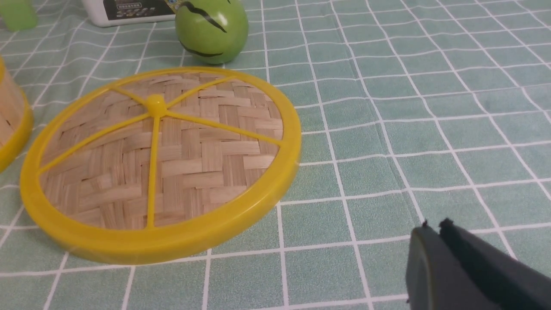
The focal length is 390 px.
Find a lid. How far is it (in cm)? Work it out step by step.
Position in the image: (159, 163)
Opposite edges: (21, 189), (301, 142)
Apparent size = √((301 − 21)² + (189 − 142)²) = 284 px
True size ≈ 21.3 cm
Distance = focal length × true size ÷ apparent size = 390 × 21.3 ÷ 284 = 29.2 cm
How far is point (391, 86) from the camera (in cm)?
39.3
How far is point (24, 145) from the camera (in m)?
0.357
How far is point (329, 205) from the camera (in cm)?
28.6
